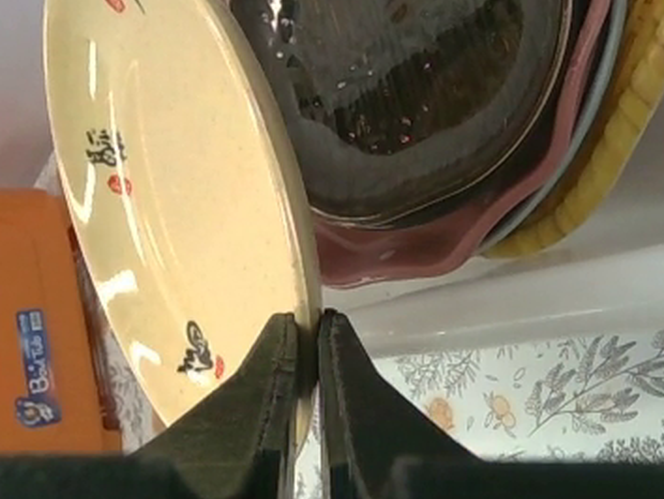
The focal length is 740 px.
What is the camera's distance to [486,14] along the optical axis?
225mm

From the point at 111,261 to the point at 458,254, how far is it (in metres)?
0.117

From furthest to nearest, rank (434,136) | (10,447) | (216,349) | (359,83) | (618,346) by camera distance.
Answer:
(10,447), (618,346), (359,83), (434,136), (216,349)

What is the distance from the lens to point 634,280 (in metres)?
0.170

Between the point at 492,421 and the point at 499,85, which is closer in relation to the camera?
the point at 499,85

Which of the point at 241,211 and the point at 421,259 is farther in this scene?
the point at 421,259

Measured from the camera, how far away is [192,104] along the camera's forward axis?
194 millimetres

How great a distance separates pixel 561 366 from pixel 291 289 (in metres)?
0.229

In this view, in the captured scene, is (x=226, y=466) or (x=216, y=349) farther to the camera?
(x=216, y=349)

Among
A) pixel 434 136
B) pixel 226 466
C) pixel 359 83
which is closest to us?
pixel 226 466

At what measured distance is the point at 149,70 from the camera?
20.5 centimetres

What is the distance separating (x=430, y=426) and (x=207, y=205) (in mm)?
131

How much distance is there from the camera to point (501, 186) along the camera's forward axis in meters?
0.230

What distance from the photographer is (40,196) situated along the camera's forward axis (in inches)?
32.21

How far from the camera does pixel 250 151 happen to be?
0.588 ft

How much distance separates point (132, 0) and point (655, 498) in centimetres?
18.8

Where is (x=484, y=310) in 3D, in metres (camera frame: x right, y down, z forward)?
(0.042, 0.017, 0.202)

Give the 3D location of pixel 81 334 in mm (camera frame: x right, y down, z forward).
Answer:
(-272, 93, 797)

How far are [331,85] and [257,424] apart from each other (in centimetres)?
20.2

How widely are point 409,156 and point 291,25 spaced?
0.078 m

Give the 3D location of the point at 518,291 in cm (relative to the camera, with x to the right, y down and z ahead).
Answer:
(4.9, 1.1, 19.5)

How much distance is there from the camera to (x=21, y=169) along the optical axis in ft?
3.181

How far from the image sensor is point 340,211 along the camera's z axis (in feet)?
0.868
